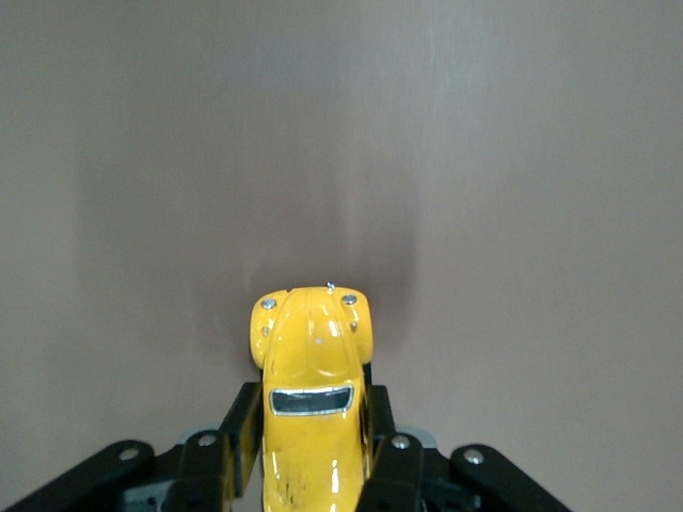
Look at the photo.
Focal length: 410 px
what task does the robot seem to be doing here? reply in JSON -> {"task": "grasping or holding a yellow toy car with the gripper"}
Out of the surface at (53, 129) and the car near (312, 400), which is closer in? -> The car near (312, 400).
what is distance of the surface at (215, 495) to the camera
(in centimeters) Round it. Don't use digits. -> Nine centimetres.
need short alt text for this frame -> Yellow toy car between black gripper jaws against a plain grey background.
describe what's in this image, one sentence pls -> A black two-fingered gripper has a yellow toy car between its jaws, in front of a plain grey surface.
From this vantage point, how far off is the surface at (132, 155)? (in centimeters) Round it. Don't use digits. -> Seventeen centimetres.
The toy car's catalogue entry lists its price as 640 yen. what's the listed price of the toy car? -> The toy car's listed price is 640 yen.
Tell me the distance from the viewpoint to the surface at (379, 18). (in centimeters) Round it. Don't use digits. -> Seventeen centimetres.
